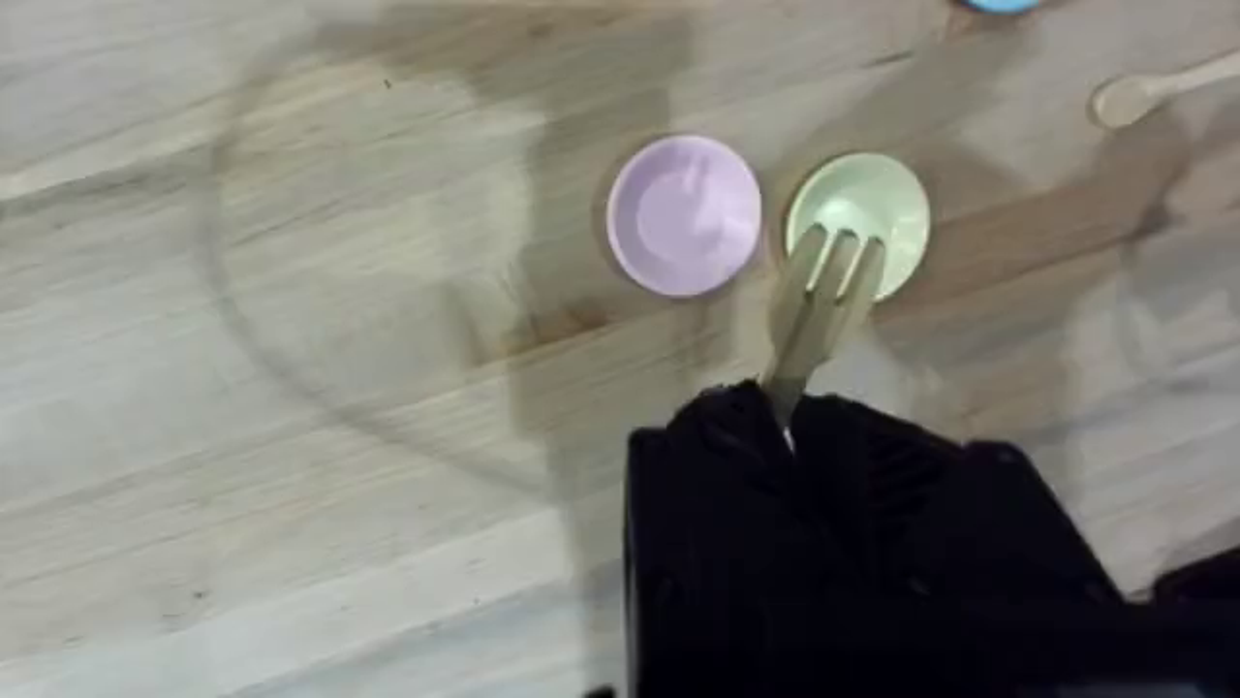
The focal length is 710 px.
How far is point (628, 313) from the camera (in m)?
0.370
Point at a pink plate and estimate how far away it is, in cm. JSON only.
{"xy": [686, 196], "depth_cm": 35.3}
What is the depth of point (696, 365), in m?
0.385
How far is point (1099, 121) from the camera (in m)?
0.387
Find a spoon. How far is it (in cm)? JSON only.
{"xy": [1130, 95], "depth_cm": 38.5}
